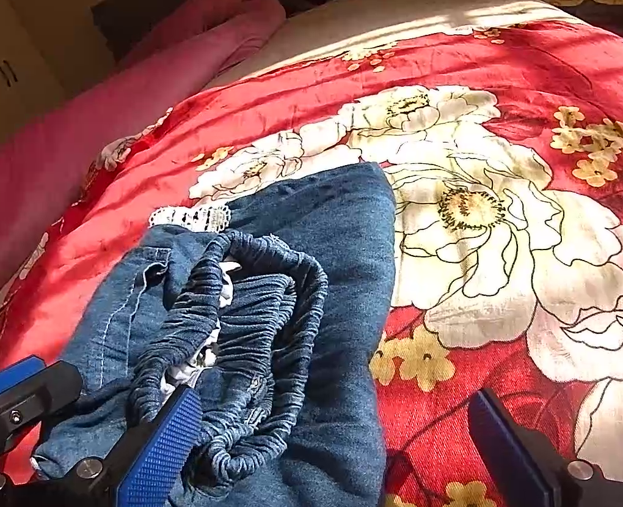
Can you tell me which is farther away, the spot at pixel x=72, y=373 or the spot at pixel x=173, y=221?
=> the spot at pixel x=173, y=221
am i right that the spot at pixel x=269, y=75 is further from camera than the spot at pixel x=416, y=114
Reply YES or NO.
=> YES
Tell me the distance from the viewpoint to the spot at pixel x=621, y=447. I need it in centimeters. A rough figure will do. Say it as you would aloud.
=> nine centimetres
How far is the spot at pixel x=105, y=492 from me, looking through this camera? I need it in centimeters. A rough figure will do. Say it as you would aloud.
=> six centimetres
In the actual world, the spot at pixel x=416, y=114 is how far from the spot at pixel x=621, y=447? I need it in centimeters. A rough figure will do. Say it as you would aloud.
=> twenty-nine centimetres
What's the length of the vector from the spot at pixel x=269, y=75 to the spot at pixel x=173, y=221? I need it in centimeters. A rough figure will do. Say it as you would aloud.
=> forty-two centimetres
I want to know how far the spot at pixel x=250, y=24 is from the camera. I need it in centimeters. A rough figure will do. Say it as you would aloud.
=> ninety-seven centimetres
